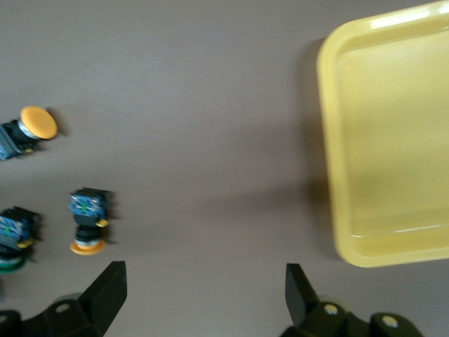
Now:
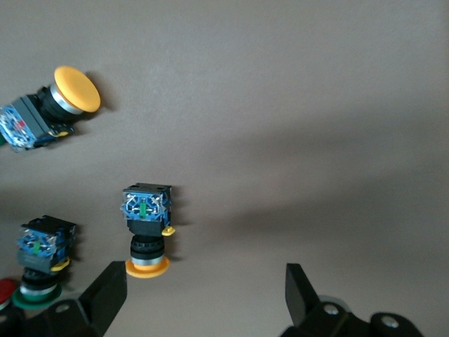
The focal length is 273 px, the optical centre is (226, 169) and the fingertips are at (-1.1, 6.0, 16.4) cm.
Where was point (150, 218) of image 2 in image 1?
[89, 214]
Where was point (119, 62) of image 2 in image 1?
[71, 102]
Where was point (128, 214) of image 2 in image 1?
[74, 210]
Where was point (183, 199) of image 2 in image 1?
[116, 201]
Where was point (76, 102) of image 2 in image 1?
[36, 133]
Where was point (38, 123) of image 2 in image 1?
[9, 144]
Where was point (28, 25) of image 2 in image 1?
[3, 71]
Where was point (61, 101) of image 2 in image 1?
[25, 131]
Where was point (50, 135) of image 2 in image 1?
[18, 153]
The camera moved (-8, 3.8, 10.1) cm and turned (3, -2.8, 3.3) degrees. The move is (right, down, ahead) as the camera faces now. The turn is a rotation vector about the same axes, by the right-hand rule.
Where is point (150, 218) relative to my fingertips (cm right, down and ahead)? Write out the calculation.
In image 1: (89, 214)
Lens distortion: small
Corrected for the turn = (89, 214) rotated by (-3, 2.8, -3.3) degrees = (107, 235)
Parallax in x = 107 − 150 = -43 px
Pixels from centre = 107 − 226 = -119 px
Depth = (focal length × move right − pixels from centre × move ahead) / parallax = (273 × (-8) − (-119) × 10.1) / (-43) = (-2184 − (-1201.9)) / (-43) = -982.1 / (-43) = 22.8 cm
Right of the camera = (x − centre x) × depth / focal length = (150 − 226) × 22.8 / 273 = -6.3 cm
Down from the camera = (y − centre y) × depth / focal length = (218 − 169) × 22.8 / 273 = 4.1 cm
From the fingertips = (right, down, depth) − fingertips = (-6.3, 4.1, 22.8) − (-1.1, 6.0, 16.4) = (-5.2, -1.9, 6.4) cm
Is that point where the fingertips would close? no
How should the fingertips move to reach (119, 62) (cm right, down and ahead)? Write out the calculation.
In image 1: (71, 102)
Lens distortion: small
Corrected for the turn = (71, 102) rotated by (-3, 2.8, -3.3) degrees = (87, 127)
Parallax in y = 127 − 62 = 65 px
Pixels from centre = 127 − 169 = -42 px
Depth = (focal length × move down − pixels from centre × move ahead) / parallax = (273 × 3.8 − (-42) × 10.1) / 65 = (1037.4 − (-424.2)) / 65 = 1461.6 / 65 = 22.5 cm
Right of the camera ≈ -8.9 cm
Down from the camera ≈ -9.0 cm
From the fingertips = (right, down, depth) − fingertips = (-8.9, -9.0, 22.5) − (-1.1, 6.0, 16.4) = (-7.8, -15.0, 6.1) cm
Is that point where the fingertips would close? no
